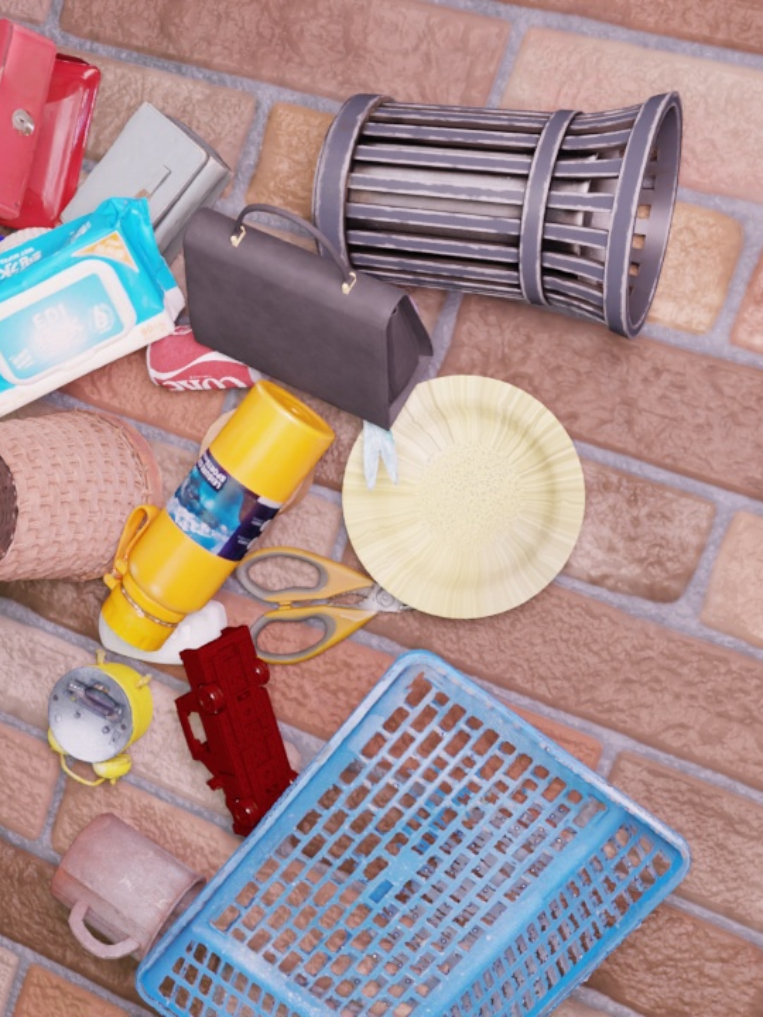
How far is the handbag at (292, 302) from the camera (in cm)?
92.6
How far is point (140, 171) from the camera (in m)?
1.063
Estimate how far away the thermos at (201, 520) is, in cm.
104.1
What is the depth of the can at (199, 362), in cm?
107.1
